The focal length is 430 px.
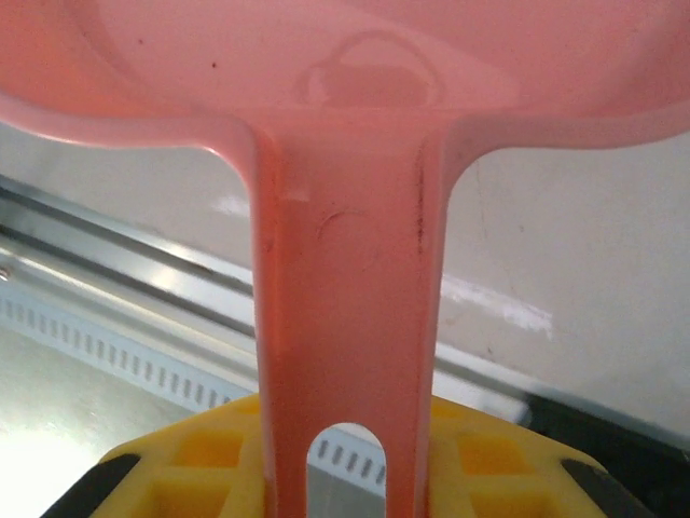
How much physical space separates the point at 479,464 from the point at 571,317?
182 millimetres

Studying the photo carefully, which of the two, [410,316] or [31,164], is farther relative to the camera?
[31,164]

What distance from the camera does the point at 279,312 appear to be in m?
0.06

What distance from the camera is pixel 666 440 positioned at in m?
0.24

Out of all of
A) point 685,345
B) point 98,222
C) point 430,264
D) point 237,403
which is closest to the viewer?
point 430,264

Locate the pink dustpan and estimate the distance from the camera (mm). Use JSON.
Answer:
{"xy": [345, 345], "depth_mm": 64}

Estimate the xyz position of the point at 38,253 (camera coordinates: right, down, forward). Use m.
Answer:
(-0.225, -0.004, 0.310)

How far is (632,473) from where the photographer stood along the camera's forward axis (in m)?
0.24

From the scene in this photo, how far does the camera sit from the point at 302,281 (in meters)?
0.06

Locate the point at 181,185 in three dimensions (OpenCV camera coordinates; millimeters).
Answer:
(-100, -46, 263)

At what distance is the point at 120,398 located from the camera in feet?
1.10

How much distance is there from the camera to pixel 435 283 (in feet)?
0.20

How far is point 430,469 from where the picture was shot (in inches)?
2.61

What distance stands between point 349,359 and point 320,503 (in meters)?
0.30

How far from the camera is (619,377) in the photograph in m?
0.23

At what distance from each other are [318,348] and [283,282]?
0.01 metres

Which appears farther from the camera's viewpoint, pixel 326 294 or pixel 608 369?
pixel 608 369

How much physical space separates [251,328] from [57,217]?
16.0cm
